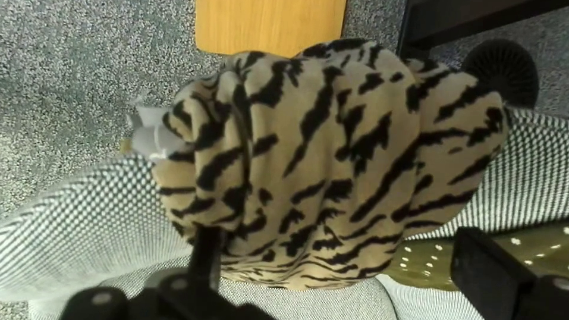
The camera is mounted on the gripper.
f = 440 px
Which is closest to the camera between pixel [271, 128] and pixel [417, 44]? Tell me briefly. Of pixel [271, 128] and pixel [417, 44], nearest the camera position is pixel [271, 128].
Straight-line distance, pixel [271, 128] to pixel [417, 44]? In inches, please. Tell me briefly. The real-world distance between pixel [271, 128] and pixel [417, 44] is approximately 35.8 inches.
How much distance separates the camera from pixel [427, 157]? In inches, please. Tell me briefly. The distance from the camera to pixel [427, 157] is 5.4 inches.
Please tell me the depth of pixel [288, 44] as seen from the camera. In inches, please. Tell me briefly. Pixel [288, 44] sits 37.2 inches from the camera.
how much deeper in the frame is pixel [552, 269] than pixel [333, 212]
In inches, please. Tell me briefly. The depth gap between pixel [333, 212] and the farther pixel [552, 269] is 3.0 inches.
